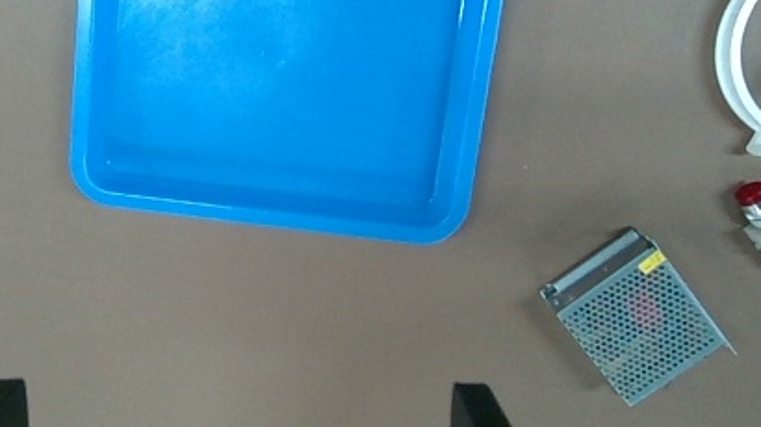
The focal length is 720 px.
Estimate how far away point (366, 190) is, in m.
0.623
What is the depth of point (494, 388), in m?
0.654
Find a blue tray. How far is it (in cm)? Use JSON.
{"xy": [288, 60], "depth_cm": 60.5}
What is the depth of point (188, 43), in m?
0.606
